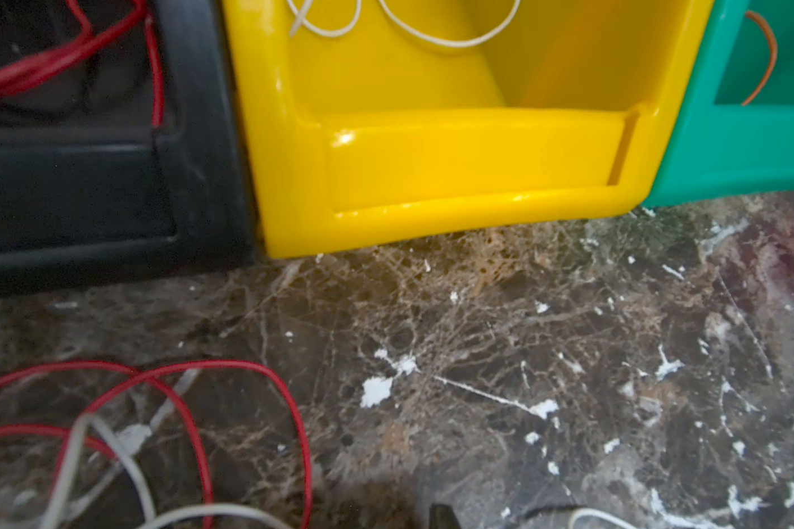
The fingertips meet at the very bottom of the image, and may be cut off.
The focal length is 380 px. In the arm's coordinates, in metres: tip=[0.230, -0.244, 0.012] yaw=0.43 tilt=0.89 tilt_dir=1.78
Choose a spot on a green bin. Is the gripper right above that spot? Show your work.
Green bin: pixel (720, 137)
Going straight down, the gripper lands at: (392, 524)
Gap right in the picture ≈ 0.098 m
Gap up in the picture ≈ 0.107 m
Picture right, in the arm's axes = (cos(yaw), sin(yaw)) = (cos(0.43), sin(0.43)) = (0.909, 0.417)
Picture up, in the arm's axes = (-sin(yaw), cos(yaw)) = (-0.417, 0.909)
Move = gap right × picture right + gap up × picture up = 0.098 × (0.909, 0.417) + 0.107 × (-0.417, 0.909) = (0.044, 0.138) m
Target = tip + move = (0.230, -0.244) + (0.044, 0.138) = (0.274, -0.106) m
Length of the move = √(0.044² + 0.138²) = 0.145 m
Lined up (within 0.02 m)? 0.145 ≥ 0.02, so no
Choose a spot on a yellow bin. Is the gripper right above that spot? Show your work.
Yellow bin: pixel (405, 139)
Going straight down, the gripper lands at: (392, 524)
Gap right in the picture ≈ -0.009 m (measured parallel to the ground, though from here the point appears right of the landing spot)
Gap up in the picture ≈ 0.079 m
Picture right, in the arm's axes = (cos(yaw), sin(yaw)) = (cos(0.43), sin(0.43)) = (0.909, 0.417)
Picture up, in the arm's axes = (-sin(yaw), cos(yaw)) = (-0.417, 0.909)
Move = gap right × picture right + gap up × picture up = -0.009 × (0.909, 0.417) + 0.079 × (-0.417, 0.909) = (-0.041, 0.068) m
Target = tip + move = (0.230, -0.244) + (-0.041, 0.068) = (0.189, -0.176) m
Length of the move = √((-0.041)² + 0.068²) = 0.079 m
Lined up (within 0.02 m)? 0.079 ≥ 0.02, so no
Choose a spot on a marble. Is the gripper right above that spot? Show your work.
Marble: pixel (682, 369)
Going straight down, the gripper lands at: (392, 524)
Gap right in the picture ≈ 0.113 m
Gap up in the picture ≈ 0.046 m
Picture right, in the arm's axes = (cos(yaw), sin(yaw)) = (cos(0.43), sin(0.43)) = (0.909, 0.417)
Picture up, in the arm's axes = (-sin(yaw), cos(yaw)) = (-0.417, 0.909)
Move = gap right × picture right + gap up × picture up = 0.113 × (0.909, 0.417) + 0.046 × (-0.417, 0.909) = (0.084, 0.089) m
Target = tip + move = (0.230, -0.244) + (0.084, 0.089) = (0.314, -0.155) m
Length of the move = √(0.084² + 0.089²) = 0.122 m
Lined up (within 0.02 m)? 0.122 ≥ 0.02, so no
